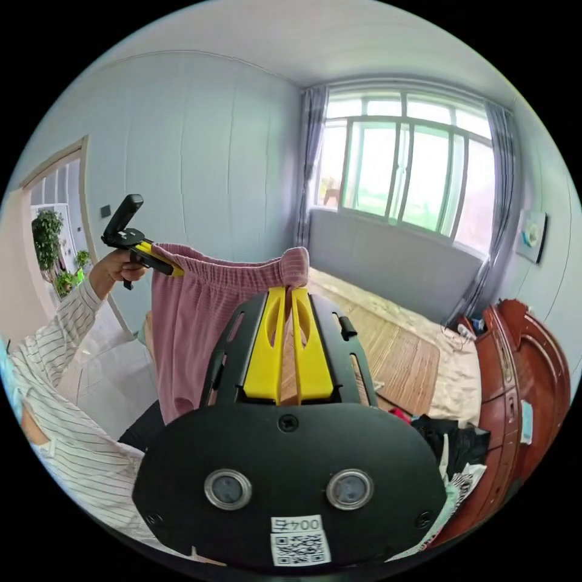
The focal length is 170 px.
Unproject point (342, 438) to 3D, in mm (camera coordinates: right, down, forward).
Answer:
(16, 45, 41)

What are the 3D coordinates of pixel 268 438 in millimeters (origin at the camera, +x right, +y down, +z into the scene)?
(-8, 44, 42)

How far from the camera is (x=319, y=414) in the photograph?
0.159 feet

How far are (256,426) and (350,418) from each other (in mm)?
31

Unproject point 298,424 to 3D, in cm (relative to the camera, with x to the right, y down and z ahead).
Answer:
(0.2, 4.1, 4.6)

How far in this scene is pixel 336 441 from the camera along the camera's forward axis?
0.04 metres

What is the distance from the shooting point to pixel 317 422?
0.05m

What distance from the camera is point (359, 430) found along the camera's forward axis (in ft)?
0.14

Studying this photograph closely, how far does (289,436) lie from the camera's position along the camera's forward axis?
0.140ft

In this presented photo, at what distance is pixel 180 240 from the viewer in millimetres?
1837

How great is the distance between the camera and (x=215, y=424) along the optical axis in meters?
0.04

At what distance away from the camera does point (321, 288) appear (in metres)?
2.03

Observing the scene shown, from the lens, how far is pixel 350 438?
0.04 m

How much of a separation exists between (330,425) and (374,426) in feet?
0.05
